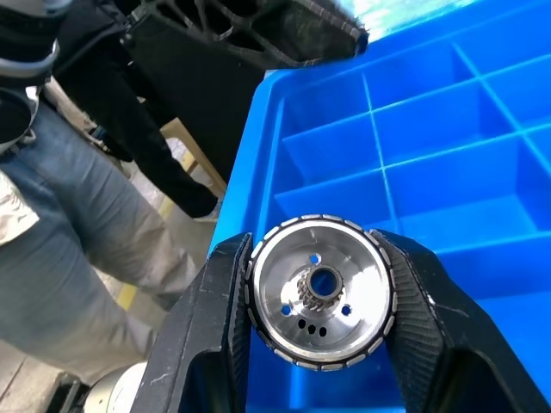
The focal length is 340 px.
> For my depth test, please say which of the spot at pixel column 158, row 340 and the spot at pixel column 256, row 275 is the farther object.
The spot at pixel column 256, row 275.
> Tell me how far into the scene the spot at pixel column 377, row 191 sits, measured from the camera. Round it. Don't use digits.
Sixteen centimetres.
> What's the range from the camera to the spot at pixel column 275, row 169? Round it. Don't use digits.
Seventeen centimetres.
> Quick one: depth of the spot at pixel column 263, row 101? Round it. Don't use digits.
Twenty-one centimetres.
